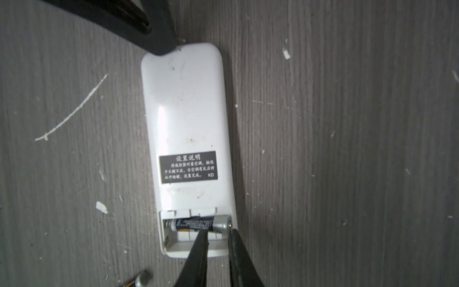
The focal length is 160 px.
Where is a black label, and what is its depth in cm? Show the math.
Position in the image: (184, 168)
Edge pixels: (160, 170), (216, 165)
Apparent size = sqrt((216 - 160)^2 + (170 - 165)^2) = 56 px
Actual size: about 3.6 cm
Depth = focal length * actual size / apparent size = 160 * 3.6 / 56 = 10.3 cm
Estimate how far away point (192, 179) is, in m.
0.103
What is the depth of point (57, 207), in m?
0.132
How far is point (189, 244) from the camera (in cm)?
11.1
